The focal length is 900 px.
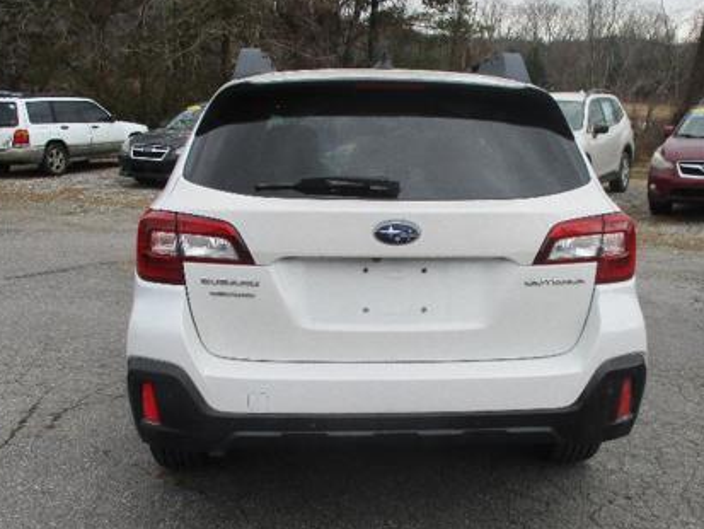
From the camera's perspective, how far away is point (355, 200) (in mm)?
3057

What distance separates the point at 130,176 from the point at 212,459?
49.2 feet

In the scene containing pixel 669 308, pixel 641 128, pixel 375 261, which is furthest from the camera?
pixel 641 128

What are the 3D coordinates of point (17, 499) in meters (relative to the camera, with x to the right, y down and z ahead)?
(-1.39, 0.98, 3.83)

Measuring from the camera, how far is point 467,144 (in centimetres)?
328

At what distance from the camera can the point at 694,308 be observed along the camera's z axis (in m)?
7.31

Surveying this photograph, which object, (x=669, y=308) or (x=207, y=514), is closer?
(x=207, y=514)

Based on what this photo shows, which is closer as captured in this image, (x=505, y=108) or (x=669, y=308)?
(x=505, y=108)

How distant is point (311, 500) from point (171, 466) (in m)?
0.61

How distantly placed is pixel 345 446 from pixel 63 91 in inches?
1037

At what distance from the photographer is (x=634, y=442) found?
14.2 ft

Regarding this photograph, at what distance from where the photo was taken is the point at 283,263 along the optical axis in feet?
10.0

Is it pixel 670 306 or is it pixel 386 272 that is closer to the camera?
pixel 386 272

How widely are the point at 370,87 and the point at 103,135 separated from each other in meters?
19.4

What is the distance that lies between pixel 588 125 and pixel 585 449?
1168cm

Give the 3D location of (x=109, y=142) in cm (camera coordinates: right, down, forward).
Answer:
(-576, -290, 2199)

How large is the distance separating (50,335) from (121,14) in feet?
78.4

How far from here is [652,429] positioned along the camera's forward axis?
450cm

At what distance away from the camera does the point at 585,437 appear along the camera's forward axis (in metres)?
3.18

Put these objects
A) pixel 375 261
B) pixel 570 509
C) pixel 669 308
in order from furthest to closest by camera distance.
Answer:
1. pixel 669 308
2. pixel 570 509
3. pixel 375 261

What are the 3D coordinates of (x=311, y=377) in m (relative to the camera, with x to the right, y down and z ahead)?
(-0.14, 0.38, 3.02)

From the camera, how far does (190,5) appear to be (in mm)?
27512

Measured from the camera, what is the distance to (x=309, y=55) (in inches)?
1189
